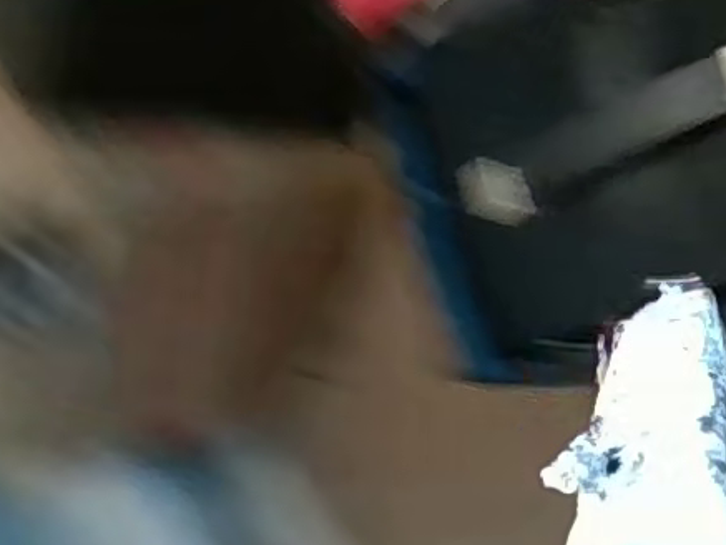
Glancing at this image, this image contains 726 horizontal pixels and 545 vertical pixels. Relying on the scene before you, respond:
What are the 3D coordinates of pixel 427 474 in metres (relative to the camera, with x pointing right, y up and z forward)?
(0.051, -0.161, 0.860)

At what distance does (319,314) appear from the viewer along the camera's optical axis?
92.8cm

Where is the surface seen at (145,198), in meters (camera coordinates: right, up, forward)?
(-0.126, 0.042, 0.718)

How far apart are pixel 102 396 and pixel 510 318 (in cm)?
38.0

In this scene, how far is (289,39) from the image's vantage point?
0.749m

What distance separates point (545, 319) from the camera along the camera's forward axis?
0.565 meters

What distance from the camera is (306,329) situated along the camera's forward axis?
3.084 ft

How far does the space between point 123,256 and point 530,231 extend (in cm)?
28.8

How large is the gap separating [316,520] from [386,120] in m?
0.470

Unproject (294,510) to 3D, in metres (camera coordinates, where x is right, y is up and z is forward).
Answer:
(-0.059, -0.216, 0.997)

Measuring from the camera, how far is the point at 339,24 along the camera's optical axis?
0.633 metres

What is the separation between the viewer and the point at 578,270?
54.1 cm

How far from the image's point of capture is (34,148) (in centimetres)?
70.9

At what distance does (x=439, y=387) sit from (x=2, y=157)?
33.0cm

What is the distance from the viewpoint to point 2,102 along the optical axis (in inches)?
28.46

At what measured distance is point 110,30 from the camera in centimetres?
66.9

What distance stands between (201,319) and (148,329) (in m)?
0.044

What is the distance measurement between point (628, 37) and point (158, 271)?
15.03 inches

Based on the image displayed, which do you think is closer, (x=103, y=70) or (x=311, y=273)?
(x=103, y=70)
